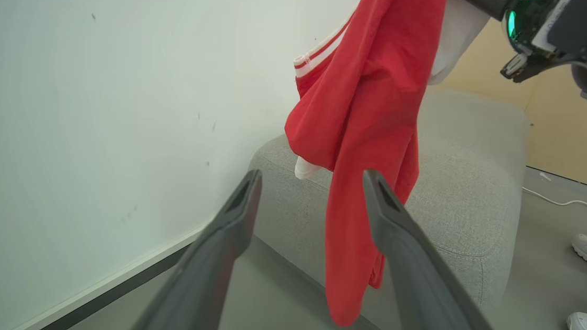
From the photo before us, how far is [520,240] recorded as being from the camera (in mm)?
807

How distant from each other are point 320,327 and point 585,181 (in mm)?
1524

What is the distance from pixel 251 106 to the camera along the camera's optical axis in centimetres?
74.4

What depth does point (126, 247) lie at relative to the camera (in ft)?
2.008

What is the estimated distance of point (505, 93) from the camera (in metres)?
1.227

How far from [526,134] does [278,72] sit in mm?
880

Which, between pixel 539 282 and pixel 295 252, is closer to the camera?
pixel 295 252

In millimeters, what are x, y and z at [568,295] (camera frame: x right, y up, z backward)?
(777, -371, -622)

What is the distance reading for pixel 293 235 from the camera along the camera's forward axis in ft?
1.824

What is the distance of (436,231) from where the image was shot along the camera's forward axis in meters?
0.392

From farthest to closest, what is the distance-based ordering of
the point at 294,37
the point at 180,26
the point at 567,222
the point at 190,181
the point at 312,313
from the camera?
the point at 567,222, the point at 294,37, the point at 190,181, the point at 312,313, the point at 180,26

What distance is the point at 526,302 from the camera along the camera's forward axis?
61.3 cm

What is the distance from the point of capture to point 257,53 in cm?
69.6

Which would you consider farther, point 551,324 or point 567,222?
point 567,222

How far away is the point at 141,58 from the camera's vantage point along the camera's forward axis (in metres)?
0.508

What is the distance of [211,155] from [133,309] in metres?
0.407

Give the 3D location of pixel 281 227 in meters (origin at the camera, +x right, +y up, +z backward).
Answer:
(-0.023, -0.142, -0.577)

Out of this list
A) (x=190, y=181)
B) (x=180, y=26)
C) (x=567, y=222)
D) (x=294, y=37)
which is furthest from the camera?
(x=567, y=222)

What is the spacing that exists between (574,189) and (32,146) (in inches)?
76.02

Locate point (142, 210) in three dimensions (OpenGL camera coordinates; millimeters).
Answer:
(-348, -106, -613)

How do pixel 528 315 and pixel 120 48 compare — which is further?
pixel 528 315

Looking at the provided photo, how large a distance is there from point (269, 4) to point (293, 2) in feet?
0.301

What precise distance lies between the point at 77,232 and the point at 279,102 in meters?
0.590
